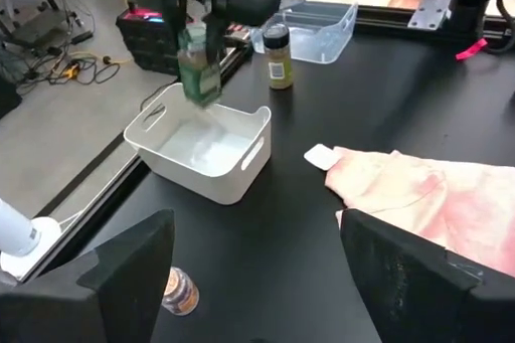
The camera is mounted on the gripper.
Which direction and how far sideways to align the fingertips with the jar at (199, 71)? Don't use digits. left by five centimetres
Along the approach direction, how far must the gripper still advance to reach the jar at (199, 71)? Don't use digits. thirty-three centimetres
